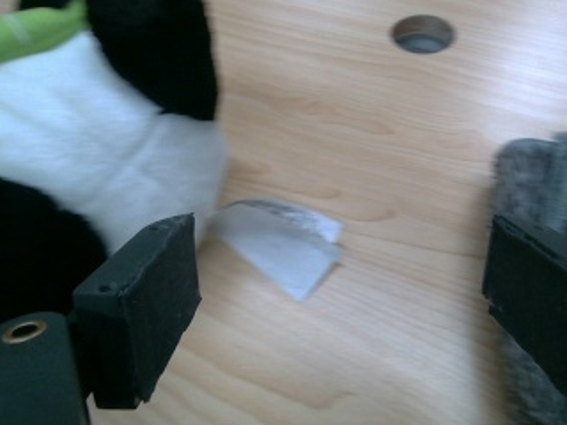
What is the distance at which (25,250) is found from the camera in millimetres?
132

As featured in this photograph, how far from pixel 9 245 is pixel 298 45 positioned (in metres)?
0.249

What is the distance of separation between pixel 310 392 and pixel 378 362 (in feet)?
0.111

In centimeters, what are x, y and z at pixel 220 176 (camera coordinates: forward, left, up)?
(20.7, 3.3, 1.9)

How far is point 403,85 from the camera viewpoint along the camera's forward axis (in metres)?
0.265

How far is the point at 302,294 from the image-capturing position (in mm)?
198

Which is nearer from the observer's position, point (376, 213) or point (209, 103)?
point (209, 103)

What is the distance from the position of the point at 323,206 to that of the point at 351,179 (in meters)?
0.025

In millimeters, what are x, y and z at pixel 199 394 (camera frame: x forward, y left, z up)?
(181, 39, -85)

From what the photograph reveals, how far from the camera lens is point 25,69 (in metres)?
0.157

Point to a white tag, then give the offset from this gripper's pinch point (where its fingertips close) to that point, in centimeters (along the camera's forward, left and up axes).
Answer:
[284,241], offset (10.5, 1.6, -1.0)

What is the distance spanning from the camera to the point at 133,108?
0.164 m

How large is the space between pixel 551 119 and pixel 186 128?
0.222m

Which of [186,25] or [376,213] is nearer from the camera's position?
[186,25]

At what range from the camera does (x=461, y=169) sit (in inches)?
8.79

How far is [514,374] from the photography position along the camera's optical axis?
15.6cm

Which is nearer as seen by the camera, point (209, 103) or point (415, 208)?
point (209, 103)

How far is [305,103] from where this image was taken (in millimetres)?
270
